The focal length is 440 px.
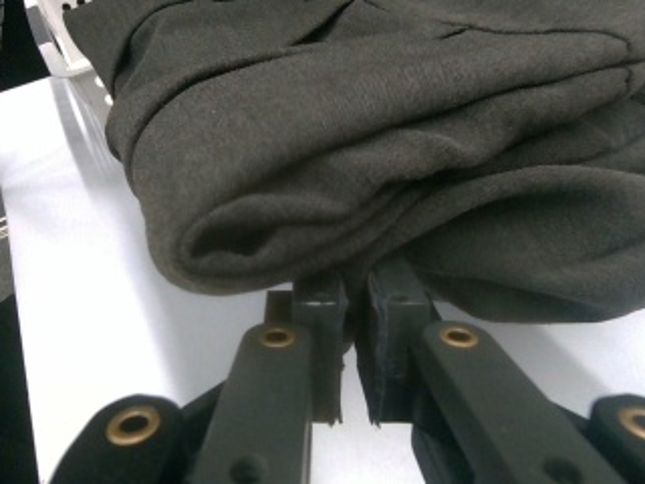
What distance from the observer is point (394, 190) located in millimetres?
89

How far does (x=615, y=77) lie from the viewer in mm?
92

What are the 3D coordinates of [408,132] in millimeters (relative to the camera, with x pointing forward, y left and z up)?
(84, -16, 21)

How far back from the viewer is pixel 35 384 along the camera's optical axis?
9.38 inches

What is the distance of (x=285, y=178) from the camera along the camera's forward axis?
0.082m

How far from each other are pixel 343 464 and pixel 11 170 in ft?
1.188

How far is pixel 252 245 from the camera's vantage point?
84mm

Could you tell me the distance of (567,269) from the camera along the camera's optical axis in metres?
0.096

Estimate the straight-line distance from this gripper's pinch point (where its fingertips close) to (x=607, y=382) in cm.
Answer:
18.6

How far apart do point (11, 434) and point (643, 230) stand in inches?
14.67

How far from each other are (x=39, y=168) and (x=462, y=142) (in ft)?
1.274

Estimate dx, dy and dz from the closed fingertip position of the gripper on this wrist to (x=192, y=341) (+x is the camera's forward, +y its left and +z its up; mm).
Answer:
(136, 77, -51)

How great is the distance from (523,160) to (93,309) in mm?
261

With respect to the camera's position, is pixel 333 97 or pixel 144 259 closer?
pixel 333 97

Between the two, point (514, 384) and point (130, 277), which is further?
point (130, 277)

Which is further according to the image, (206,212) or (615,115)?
(615,115)

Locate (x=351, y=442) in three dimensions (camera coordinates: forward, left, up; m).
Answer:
(0.210, -0.014, -0.096)

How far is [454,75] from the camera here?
82 mm

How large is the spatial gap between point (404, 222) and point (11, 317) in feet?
1.241

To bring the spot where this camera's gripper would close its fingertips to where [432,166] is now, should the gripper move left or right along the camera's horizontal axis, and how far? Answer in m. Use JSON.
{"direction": "right", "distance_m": 0.019}

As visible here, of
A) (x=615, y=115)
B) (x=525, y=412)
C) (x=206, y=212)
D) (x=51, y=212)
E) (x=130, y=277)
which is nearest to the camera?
(x=525, y=412)

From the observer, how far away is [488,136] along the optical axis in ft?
0.287

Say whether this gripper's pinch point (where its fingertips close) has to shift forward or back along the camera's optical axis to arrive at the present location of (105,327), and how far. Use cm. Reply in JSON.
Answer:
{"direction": "forward", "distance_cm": 14.6}

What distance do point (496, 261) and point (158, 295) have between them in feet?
0.736

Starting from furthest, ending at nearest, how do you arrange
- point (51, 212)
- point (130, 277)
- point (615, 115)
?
point (51, 212) > point (130, 277) > point (615, 115)

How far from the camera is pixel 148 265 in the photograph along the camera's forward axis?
0.286 metres

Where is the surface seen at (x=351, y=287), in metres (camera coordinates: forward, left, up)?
(0.094, -0.006, -0.010)
